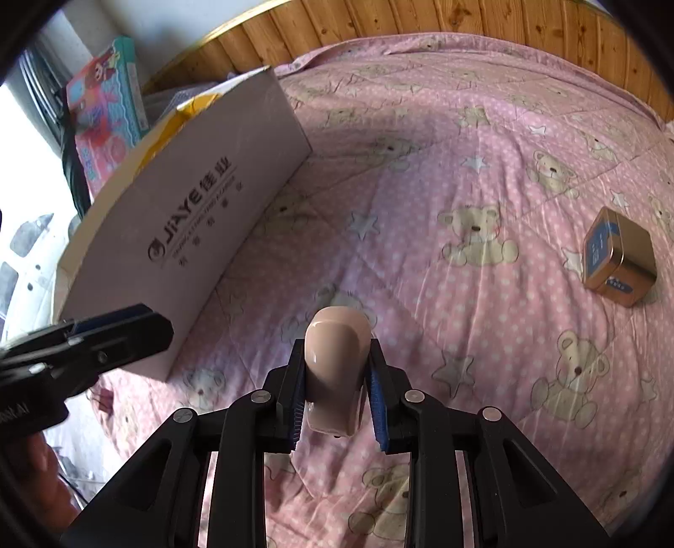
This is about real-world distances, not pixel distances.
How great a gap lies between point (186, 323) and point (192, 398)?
0.069 meters

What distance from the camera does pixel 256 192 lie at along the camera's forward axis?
0.778 feet

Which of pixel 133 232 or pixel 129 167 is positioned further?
pixel 129 167

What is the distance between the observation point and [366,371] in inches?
3.98

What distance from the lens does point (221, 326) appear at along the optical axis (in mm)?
207

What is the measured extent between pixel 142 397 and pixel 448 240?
0.324 metres

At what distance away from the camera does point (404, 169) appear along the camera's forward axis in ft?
0.739

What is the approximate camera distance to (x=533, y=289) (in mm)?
138

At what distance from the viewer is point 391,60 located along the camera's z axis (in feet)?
1.215

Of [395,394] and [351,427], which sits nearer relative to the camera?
[395,394]

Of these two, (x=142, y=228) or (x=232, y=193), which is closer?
(x=142, y=228)

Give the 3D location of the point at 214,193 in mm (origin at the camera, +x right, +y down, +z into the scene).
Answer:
(-102, -74, 197)

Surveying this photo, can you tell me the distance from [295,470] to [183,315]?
0.160m

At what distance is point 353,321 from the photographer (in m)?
0.100

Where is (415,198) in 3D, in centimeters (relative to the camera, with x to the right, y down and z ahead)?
(6.9, -6.8, 20.5)

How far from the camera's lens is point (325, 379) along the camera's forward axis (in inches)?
3.86

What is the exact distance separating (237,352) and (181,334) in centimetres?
6.8
